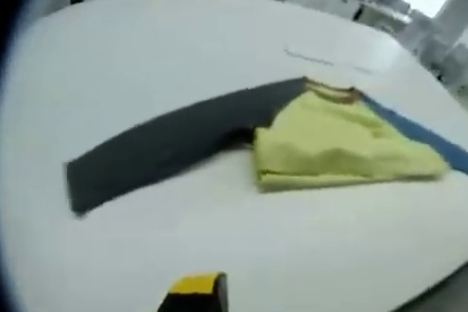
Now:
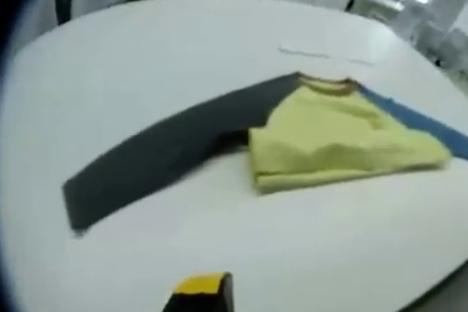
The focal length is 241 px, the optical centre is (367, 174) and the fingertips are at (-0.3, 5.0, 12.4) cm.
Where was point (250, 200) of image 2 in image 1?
[252, 197]
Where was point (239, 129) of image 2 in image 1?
[245, 128]
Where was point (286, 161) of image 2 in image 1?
[289, 162]
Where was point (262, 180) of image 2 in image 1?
[265, 179]
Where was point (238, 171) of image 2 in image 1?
[242, 168]
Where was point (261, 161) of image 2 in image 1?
[265, 161]
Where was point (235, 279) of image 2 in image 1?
[229, 279]
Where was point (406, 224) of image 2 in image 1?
[401, 230]
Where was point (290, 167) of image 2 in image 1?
[293, 168]
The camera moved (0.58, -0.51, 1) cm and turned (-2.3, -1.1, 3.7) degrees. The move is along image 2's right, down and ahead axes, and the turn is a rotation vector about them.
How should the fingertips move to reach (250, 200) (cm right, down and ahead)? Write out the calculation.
Match in image 1: (252, 197)
Lens distortion: too large to triangulate
Depth ≈ 24.9 cm
Right of the camera ≈ -13.1 cm
Down from the camera ≈ 2.9 cm
Offset = (right, down, depth) - fingertips = (-13.1, 2.9, 24.9) - (-0.3, 5.0, 12.4) = (-12.8, -2.1, 12.5) cm
Between the fingers? no
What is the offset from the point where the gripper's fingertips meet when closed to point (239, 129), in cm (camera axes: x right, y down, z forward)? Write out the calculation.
Match in image 1: (245, 128)
Lens distortion: too large to triangulate
Depth ≈ 27.3 cm
Right of the camera ≈ -16.3 cm
Down from the camera ≈ -5.7 cm
Offset = (right, down, depth) - fingertips = (-16.3, -5.7, 27.3) - (-0.3, 5.0, 12.4) = (-16.0, -10.7, 14.9) cm
Between the fingers? no
